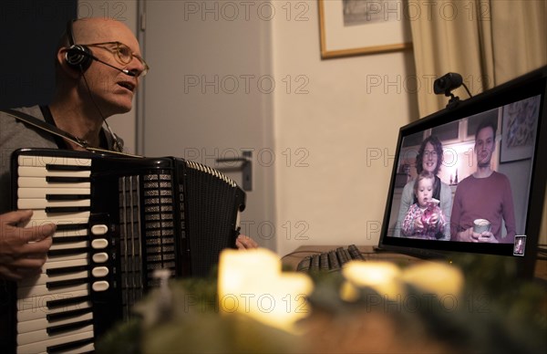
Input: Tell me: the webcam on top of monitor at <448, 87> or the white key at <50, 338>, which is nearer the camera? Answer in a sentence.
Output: Out of the webcam on top of monitor at <448, 87> and the white key at <50, 338>, closest to the camera is the white key.
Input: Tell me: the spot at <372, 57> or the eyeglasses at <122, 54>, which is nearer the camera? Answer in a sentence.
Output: Out of the spot at <372, 57> and the eyeglasses at <122, 54>, closest to the camera is the eyeglasses at <122, 54>.
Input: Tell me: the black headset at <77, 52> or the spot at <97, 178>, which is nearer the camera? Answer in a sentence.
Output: Out of the black headset at <77, 52> and the spot at <97, 178>, closest to the camera is the spot at <97, 178>.
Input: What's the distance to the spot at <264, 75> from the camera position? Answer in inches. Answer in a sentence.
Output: From where the picture was taken, the spot at <264, 75> is about 57.4 inches away.
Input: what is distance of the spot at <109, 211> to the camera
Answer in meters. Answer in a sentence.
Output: The spot at <109, 211> lies at roughly 0.804 meters from the camera.
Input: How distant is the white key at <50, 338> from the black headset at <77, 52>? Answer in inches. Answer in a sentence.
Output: Measured point to point, the black headset at <77, 52> and the white key at <50, 338> are 24.5 inches apart.
